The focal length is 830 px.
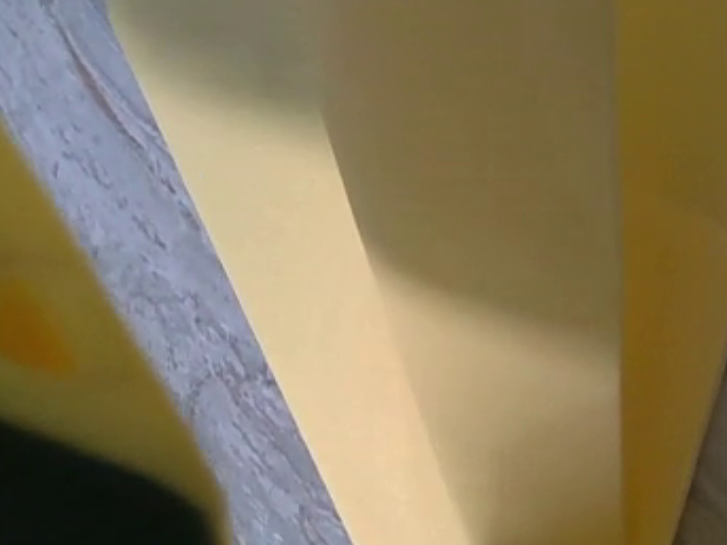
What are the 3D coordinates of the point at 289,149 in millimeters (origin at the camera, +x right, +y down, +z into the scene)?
(-8, -14, 96)

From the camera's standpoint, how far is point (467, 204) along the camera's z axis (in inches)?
3.06

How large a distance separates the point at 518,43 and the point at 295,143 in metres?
0.034

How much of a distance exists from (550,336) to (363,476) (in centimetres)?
4.0

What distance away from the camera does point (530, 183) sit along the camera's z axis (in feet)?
0.235

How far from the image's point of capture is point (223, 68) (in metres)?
0.102

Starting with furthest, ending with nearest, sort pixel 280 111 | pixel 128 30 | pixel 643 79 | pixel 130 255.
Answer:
pixel 130 255 > pixel 128 30 > pixel 280 111 > pixel 643 79

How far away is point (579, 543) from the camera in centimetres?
7.9

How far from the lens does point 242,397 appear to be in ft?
0.407

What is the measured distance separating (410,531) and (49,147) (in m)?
0.092

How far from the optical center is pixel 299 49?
89 millimetres

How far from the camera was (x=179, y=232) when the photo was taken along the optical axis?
125 millimetres

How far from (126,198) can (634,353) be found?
9.0 centimetres

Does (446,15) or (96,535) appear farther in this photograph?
(446,15)

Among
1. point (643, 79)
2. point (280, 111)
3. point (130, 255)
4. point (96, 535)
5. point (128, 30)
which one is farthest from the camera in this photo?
point (130, 255)

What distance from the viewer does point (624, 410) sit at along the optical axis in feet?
0.234

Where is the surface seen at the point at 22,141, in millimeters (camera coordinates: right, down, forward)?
(-59, -23, 158)

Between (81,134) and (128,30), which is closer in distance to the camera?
(128,30)

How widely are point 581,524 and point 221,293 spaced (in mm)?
63

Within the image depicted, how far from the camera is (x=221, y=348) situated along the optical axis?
125mm

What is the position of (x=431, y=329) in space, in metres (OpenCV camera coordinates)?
(0.007, 0.006, 0.086)

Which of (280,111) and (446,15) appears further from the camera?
(280,111)
